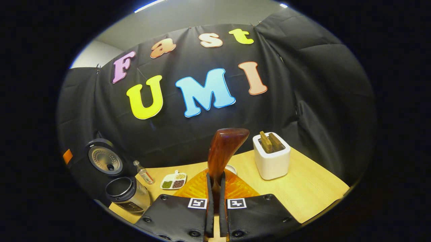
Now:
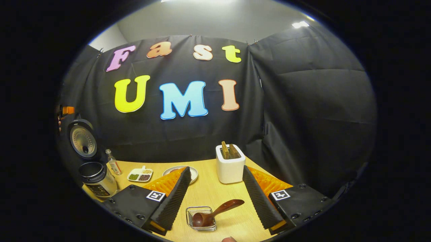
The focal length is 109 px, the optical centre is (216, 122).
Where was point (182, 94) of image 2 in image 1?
[202, 86]
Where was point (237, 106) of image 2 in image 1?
[265, 88]
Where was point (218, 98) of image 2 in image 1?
[242, 83]
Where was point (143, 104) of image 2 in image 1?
[162, 105]
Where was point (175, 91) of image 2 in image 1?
[194, 85]
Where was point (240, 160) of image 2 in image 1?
[285, 153]
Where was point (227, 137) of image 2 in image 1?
[261, 124]
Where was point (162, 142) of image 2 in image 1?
[193, 141]
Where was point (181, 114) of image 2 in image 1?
[207, 107]
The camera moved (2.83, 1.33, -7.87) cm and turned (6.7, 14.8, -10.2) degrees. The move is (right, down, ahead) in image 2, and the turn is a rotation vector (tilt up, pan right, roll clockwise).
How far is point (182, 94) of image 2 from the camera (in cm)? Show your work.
Same point in image 1: (202, 86)
Lens distortion: too large to triangulate
Estimated depth ~ 77.0 cm
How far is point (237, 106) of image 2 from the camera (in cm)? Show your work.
Same point in image 1: (265, 88)
Lens distortion: too large to triangulate
Estimated depth ~ 91.5 cm
